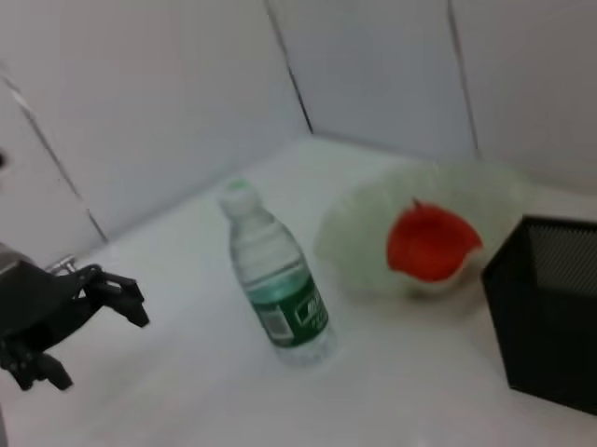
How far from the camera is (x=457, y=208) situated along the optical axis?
24.58 inches

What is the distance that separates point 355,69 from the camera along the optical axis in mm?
823

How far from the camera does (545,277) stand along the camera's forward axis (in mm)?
416

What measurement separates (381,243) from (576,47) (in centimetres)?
26.4

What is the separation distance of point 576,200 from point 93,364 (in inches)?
21.69

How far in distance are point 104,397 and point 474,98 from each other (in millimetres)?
516

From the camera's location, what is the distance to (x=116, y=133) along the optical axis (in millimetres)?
865

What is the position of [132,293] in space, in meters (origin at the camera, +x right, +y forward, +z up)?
(-0.142, 0.468, -0.057)

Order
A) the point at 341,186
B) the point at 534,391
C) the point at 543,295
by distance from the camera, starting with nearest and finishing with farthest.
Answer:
the point at 543,295
the point at 534,391
the point at 341,186

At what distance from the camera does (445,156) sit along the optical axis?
0.750 m

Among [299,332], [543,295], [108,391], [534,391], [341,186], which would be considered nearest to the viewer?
[543,295]

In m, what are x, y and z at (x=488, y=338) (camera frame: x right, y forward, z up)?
(0.152, 0.470, -0.094)

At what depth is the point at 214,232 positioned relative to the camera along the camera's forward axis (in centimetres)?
83.2

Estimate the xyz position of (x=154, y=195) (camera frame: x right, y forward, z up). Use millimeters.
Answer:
(-245, 923, 49)

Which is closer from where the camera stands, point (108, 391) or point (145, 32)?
point (108, 391)

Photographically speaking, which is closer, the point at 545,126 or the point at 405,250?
the point at 405,250

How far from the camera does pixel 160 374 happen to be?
576 millimetres

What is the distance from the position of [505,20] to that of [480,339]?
1.038ft

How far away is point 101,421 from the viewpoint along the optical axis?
544mm

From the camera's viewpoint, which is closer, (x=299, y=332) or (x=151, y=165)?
(x=299, y=332)

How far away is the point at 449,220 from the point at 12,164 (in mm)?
619

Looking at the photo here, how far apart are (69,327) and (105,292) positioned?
0.125 ft

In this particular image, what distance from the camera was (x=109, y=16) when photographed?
2.676 feet
